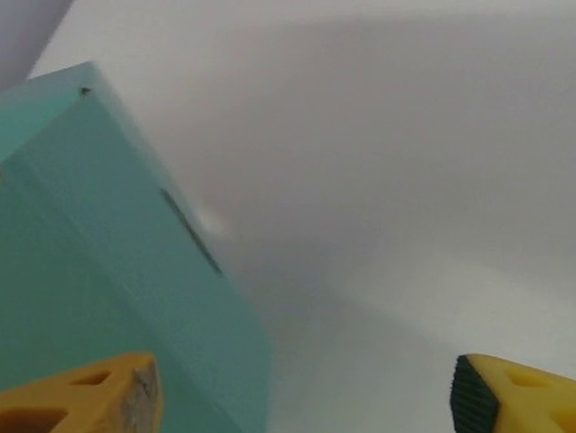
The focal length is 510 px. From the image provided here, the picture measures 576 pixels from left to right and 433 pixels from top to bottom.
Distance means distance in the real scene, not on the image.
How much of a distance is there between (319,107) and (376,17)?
0.073 meters

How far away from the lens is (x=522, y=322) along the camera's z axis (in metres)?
0.213

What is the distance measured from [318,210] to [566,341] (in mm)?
147

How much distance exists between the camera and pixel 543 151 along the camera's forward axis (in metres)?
0.233

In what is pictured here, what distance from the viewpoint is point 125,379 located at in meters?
0.082

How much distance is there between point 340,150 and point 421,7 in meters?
0.107

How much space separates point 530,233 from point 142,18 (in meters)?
0.468

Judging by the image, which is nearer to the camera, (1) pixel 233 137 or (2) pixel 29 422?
(2) pixel 29 422

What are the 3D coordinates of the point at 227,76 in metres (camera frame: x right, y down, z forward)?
(-0.049, -0.113, 0.406)

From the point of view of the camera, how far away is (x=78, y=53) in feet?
1.994

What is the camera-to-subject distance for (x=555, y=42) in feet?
0.817

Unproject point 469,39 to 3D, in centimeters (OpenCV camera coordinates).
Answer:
(10.4, -10.2, 28.1)

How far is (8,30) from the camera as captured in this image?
2.151ft

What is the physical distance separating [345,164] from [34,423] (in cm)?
24.4

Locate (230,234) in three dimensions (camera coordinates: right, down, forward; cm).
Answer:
(-3.8, 1.2, 33.6)

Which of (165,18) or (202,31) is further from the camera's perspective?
(165,18)

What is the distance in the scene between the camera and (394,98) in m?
0.297

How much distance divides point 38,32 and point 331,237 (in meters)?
0.598

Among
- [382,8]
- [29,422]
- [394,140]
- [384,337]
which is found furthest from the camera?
[382,8]

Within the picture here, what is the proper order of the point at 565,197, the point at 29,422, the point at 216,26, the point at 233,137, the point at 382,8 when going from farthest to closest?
the point at 216,26
the point at 233,137
the point at 382,8
the point at 565,197
the point at 29,422

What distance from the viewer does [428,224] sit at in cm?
25.6

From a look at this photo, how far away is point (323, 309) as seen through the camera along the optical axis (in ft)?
0.898

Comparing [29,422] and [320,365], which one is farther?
[320,365]
